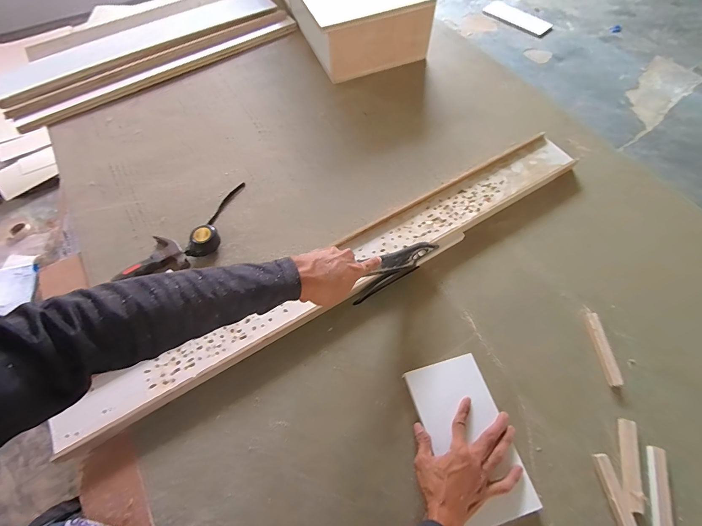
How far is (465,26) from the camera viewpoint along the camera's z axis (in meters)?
2.275

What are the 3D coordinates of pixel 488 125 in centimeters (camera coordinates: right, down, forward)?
(36.4, -36.4, 88.5)

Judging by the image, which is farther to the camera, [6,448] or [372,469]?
[6,448]

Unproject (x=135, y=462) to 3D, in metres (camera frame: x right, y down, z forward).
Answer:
(-0.348, 0.321, 0.539)

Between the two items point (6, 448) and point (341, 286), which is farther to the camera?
point (6, 448)

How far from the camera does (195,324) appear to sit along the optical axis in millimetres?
348

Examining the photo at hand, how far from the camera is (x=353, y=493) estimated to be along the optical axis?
519mm

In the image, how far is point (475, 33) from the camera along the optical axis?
224.2 centimetres

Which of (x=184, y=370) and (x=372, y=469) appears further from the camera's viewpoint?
(x=184, y=370)

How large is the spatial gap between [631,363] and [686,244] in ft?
0.903

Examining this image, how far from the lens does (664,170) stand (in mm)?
1681

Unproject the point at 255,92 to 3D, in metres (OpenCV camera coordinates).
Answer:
(-0.268, -0.480, 0.940)

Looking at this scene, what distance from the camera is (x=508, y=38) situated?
220.9 cm

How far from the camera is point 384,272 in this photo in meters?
0.639

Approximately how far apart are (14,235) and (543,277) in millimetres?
2275

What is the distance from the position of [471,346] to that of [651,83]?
2389mm

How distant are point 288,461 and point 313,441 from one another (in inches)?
1.87

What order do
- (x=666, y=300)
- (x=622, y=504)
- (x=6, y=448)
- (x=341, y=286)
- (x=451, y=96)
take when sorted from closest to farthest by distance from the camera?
1. (x=341, y=286)
2. (x=622, y=504)
3. (x=666, y=300)
4. (x=451, y=96)
5. (x=6, y=448)

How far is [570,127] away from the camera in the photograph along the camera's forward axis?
857 mm

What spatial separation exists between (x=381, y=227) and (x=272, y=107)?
0.480 m

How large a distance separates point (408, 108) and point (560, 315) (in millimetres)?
634

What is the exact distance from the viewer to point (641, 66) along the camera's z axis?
2.036 m

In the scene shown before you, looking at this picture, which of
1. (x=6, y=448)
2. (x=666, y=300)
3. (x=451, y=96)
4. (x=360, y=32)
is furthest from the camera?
(x=6, y=448)
